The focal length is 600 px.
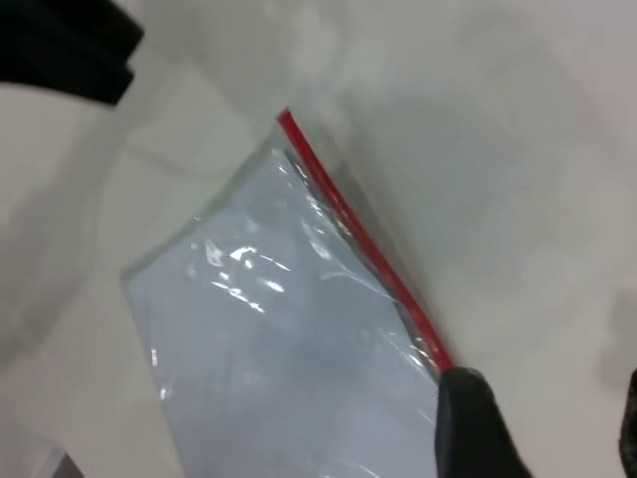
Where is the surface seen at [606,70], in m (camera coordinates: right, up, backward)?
(0.148, 0.088, -0.308)

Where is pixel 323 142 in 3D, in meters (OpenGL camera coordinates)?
(0.007, 0.067, -0.397)

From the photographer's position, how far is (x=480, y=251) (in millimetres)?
341

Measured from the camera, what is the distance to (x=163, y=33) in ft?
1.50

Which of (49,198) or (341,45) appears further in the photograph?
(49,198)

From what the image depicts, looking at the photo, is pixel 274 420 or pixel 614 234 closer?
pixel 614 234

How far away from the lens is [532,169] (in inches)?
12.77

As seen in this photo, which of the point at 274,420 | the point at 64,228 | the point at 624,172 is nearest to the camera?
the point at 624,172

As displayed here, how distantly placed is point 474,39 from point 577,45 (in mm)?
55

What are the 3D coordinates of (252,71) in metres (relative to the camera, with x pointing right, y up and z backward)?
(-0.042, 0.121, -0.425)

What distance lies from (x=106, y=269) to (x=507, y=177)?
0.36 metres

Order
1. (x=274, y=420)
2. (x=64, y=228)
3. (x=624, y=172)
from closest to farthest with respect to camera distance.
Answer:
(x=624, y=172) → (x=274, y=420) → (x=64, y=228)

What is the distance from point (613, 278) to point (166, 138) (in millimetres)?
346

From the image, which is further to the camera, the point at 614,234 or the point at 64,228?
the point at 64,228

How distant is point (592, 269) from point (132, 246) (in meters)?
0.37

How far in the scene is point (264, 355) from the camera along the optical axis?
1.448 ft

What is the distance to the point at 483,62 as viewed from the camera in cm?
34.0

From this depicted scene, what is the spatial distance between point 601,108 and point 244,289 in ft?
0.88

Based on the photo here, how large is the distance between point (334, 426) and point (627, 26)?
0.943 ft

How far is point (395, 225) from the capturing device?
36.8 cm

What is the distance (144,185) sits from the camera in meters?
0.52

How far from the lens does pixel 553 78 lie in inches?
12.63

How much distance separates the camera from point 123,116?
537 millimetres
